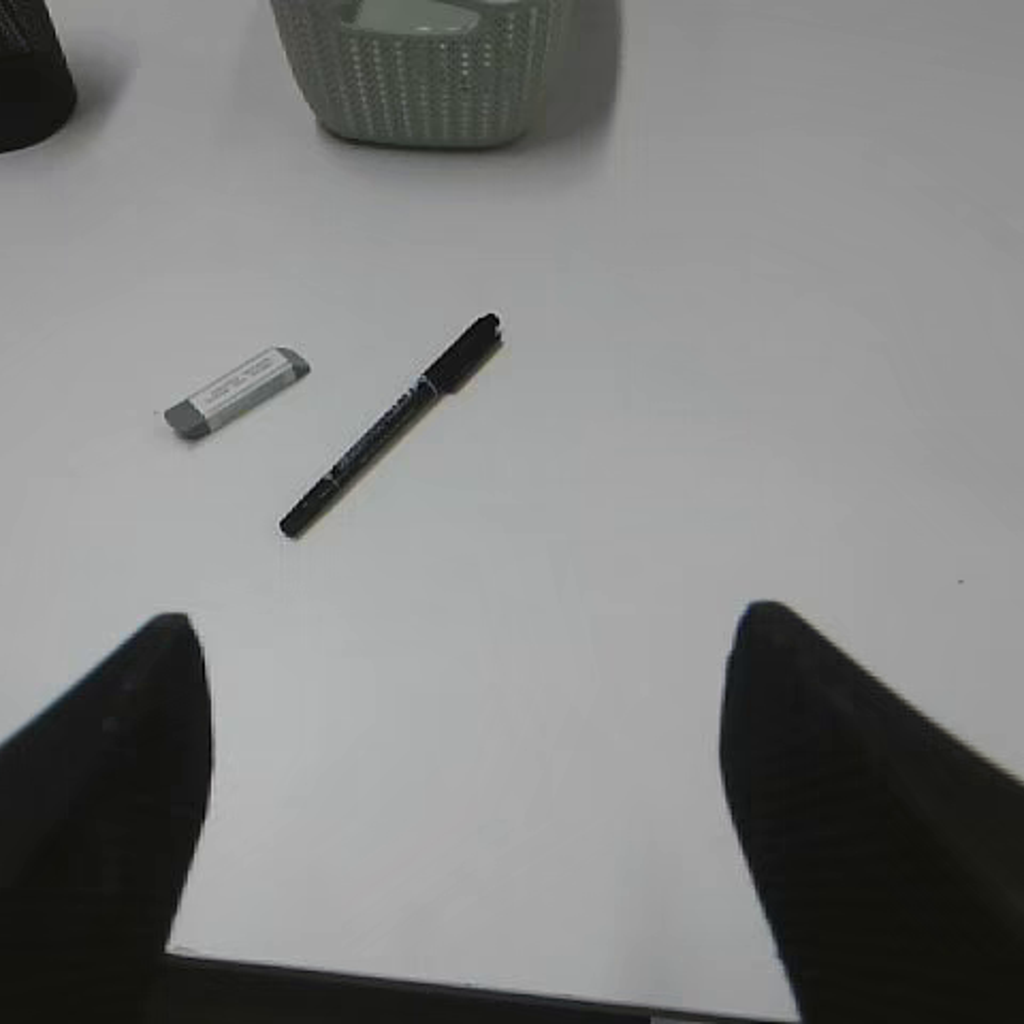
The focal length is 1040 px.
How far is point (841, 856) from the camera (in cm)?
9.1
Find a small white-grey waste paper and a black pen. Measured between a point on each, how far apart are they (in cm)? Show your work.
Small white-grey waste paper: pixel (276, 368), depth ≈ 44.9 cm
Black pen: pixel (446, 374), depth ≈ 45.0 cm
Offset across the image ≈ 7.3 cm
Depth offset = 45.0 − 44.9 = 0.1 cm
Total distance = √(offset across the image² + depth offset²) = √(7.3² + 0.1²) = 7.3 cm
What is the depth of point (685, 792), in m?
0.354
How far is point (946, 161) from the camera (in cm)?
53.8
